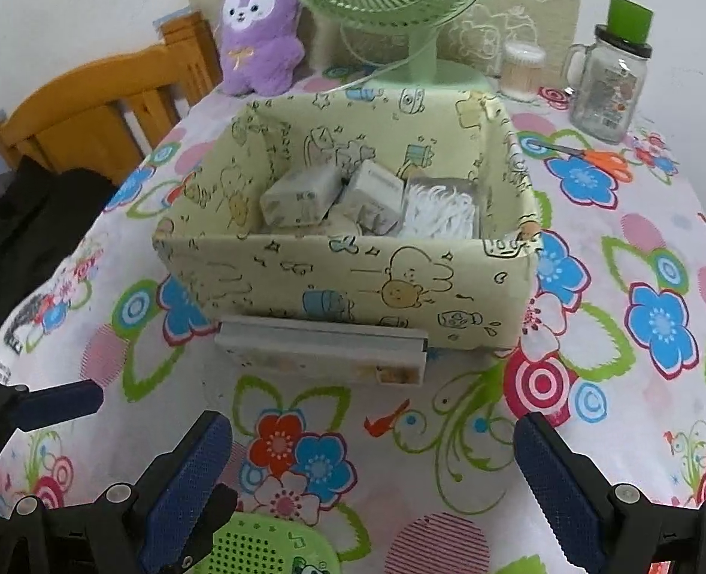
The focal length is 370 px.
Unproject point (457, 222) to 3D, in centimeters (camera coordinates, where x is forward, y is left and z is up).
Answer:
(25.2, -7.3, 4.6)

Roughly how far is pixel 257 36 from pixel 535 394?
515 mm

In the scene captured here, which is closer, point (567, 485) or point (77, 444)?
point (567, 485)

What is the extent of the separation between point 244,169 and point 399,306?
15.8cm

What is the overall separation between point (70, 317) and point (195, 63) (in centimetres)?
45.3

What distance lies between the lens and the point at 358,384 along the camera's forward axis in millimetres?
221

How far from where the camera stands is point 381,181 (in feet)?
0.885

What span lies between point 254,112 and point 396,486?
0.914ft

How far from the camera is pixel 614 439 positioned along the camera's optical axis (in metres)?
0.174

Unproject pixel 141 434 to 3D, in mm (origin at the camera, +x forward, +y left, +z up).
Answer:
(215, 152, -101)

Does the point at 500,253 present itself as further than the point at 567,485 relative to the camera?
Yes

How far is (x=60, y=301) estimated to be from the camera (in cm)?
30.1

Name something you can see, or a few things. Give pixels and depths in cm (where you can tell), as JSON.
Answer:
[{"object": "wooden chair", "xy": [94, 108], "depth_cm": 61.0}, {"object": "purple plush toy", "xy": [258, 30], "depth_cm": 39.8}, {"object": "green lid", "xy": [630, 20]}]

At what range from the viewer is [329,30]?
46.6cm

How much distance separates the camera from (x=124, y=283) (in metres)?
0.298

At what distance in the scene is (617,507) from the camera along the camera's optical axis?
54 millimetres

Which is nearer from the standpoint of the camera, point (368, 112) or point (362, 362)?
point (362, 362)

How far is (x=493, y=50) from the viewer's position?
0.430 meters
